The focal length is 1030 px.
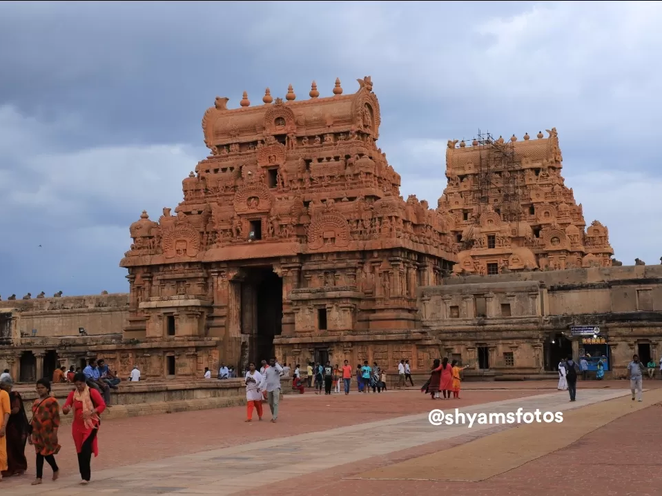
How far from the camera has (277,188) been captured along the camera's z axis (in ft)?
212

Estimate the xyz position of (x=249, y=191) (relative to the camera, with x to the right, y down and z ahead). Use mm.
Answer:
(-5004, -3478, 63375)

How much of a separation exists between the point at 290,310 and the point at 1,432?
43.9m

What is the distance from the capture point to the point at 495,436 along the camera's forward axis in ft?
71.6

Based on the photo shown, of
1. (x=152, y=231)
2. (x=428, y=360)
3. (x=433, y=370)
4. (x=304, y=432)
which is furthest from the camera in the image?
(x=152, y=231)

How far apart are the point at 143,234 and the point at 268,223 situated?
9.50 metres

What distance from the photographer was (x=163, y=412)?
30.8 metres

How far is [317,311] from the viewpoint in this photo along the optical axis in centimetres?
5796

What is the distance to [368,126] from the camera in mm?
66540

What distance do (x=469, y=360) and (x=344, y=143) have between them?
1637 cm

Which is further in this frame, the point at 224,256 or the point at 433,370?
the point at 224,256

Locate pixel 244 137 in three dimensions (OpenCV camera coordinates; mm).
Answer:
(-5781, -7340, 68552)

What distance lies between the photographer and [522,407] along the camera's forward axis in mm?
30565

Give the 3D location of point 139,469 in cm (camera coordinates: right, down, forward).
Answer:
(-321, 372, 1729)

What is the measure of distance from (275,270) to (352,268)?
472 cm

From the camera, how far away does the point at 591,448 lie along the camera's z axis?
735 inches

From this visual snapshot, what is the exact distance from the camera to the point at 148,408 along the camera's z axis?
30.2 metres

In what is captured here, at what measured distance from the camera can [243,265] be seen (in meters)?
62.3

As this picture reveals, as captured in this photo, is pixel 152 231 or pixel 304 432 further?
pixel 152 231

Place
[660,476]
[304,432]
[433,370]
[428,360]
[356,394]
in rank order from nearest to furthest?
[660,476], [304,432], [433,370], [356,394], [428,360]

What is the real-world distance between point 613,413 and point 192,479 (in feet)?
48.7

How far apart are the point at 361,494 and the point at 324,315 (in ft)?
146

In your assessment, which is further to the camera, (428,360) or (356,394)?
(428,360)
